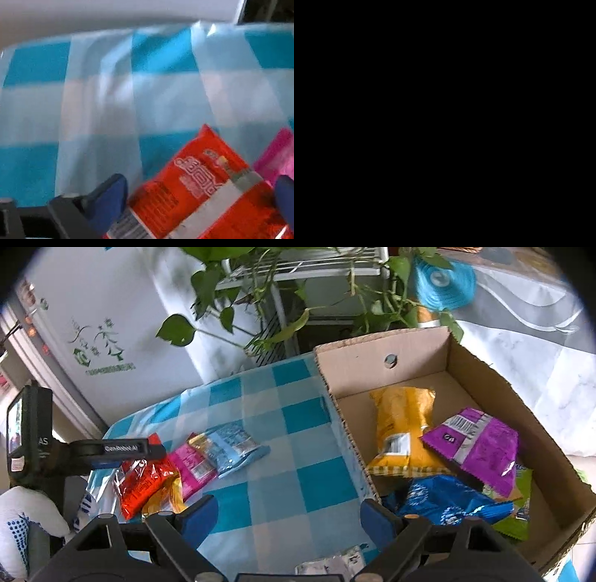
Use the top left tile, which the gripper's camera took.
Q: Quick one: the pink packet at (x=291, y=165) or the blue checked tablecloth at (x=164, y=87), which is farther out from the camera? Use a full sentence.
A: For the blue checked tablecloth at (x=164, y=87) versus the pink packet at (x=291, y=165), the deeper object is the blue checked tablecloth.
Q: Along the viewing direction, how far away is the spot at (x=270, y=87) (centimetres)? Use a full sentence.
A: The z-distance from the camera to the spot at (x=270, y=87) is 23.3 cm.
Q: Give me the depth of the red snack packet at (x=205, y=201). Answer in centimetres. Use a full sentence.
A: The camera sees the red snack packet at (x=205, y=201) at a depth of 13.6 cm.
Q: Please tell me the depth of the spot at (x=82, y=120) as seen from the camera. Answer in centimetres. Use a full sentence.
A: The spot at (x=82, y=120) appears at a camera distance of 21.0 cm.
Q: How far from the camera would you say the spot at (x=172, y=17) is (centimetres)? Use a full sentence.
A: The camera's distance to the spot at (x=172, y=17) comes out to 29.4 cm.
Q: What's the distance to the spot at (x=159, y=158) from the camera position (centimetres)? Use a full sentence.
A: The estimated depth of the spot at (x=159, y=158) from the camera is 19.4 cm.
